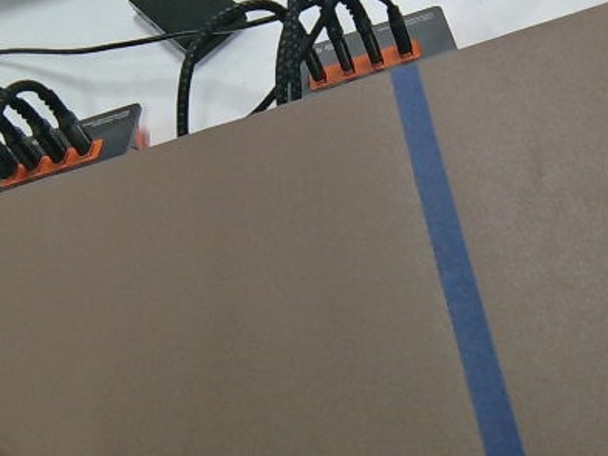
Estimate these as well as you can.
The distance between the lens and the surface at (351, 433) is 20.1 centimetres.
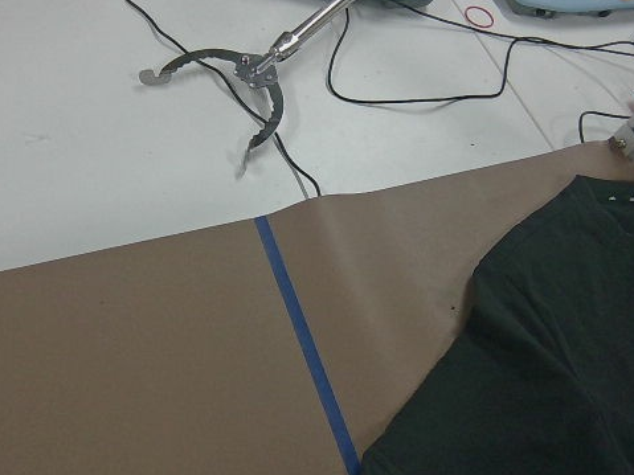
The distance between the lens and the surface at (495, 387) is 44.6 centimetres.
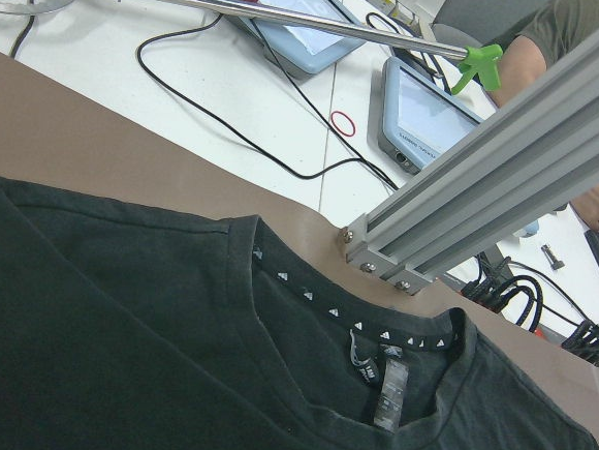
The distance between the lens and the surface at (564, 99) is 22.6 centimetres.
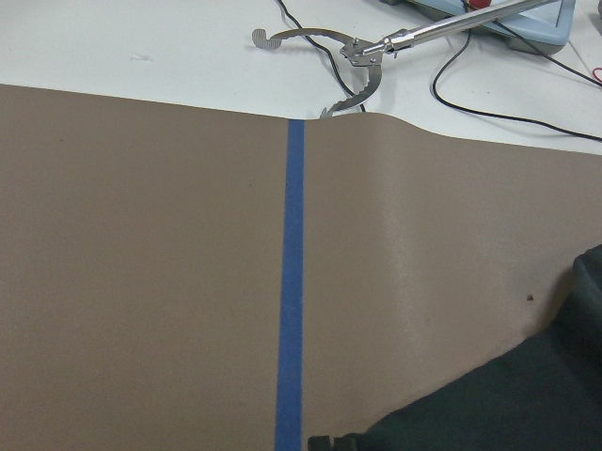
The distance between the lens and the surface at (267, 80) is 47.4 centimetres.
